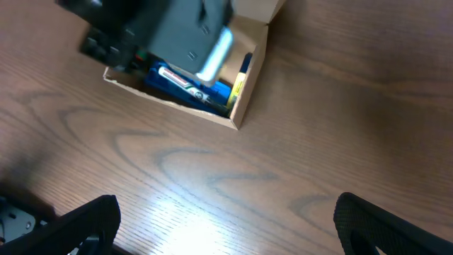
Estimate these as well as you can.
Judging by the photo, are the gripper fingertips left of the box at column 252, row 30 or right of it? Answer: left
Keeping the marker at column 165, row 73 where it is, which way must the box at column 252, row 30 be moved to reach it, right or left? Answer: left
vertically in the picture, does the box at column 252, row 30 go down or up to reach the marker at column 165, row 73? Answer: down
Would advancing the gripper 50 cm along its pointing direction carry the fingertips beyond the point level with the box at column 252, row 30? Write 1 for yes and 0 for no. Answer: 1
